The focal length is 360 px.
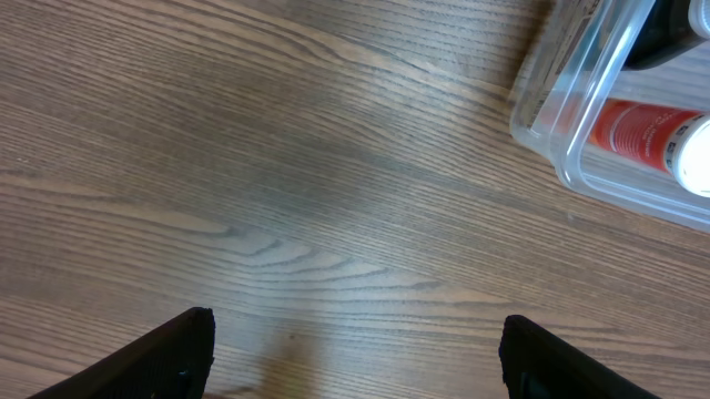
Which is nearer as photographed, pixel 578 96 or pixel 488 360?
pixel 578 96

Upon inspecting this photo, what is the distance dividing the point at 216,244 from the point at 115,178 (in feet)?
0.298

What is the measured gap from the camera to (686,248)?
0.306 metres

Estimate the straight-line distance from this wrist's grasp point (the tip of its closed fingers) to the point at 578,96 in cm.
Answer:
16.4

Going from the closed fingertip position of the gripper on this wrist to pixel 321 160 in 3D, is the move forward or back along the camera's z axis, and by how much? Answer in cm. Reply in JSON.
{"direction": "forward", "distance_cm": 17.9}

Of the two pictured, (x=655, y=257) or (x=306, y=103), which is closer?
(x=306, y=103)

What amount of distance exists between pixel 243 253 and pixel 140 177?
0.098 m

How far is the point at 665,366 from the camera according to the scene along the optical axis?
35.0 centimetres

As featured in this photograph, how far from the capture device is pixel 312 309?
320 mm

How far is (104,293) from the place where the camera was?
31.1 centimetres

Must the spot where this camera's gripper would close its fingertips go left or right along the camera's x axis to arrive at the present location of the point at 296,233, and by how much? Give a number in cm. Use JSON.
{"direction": "left", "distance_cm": 4.8}

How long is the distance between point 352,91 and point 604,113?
0.506ft

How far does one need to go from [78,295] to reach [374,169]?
28.0 cm

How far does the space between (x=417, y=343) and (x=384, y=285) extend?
7.1 centimetres

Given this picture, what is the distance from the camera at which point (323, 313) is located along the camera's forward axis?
1.056 feet

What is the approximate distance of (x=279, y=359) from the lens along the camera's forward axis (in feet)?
1.113

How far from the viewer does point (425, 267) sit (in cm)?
30.8

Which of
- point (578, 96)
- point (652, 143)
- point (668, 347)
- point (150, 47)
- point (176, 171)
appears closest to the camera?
point (652, 143)

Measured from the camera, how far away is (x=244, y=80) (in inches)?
9.99

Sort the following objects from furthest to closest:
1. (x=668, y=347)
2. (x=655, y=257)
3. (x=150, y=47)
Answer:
(x=668, y=347) > (x=655, y=257) > (x=150, y=47)

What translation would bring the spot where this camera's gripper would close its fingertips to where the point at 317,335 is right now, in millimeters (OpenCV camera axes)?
(-34, 90, 235)

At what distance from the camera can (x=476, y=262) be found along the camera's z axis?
307 millimetres

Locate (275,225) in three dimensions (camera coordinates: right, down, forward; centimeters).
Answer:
(-6.5, 2.0, 29.2)

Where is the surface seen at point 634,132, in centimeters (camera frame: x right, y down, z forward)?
(13.0, -3.2, 16.7)

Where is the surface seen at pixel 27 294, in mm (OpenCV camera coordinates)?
(-286, 81, 310)

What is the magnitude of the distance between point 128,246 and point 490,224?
30.0 centimetres

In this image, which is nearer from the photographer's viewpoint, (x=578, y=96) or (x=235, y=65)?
(x=578, y=96)
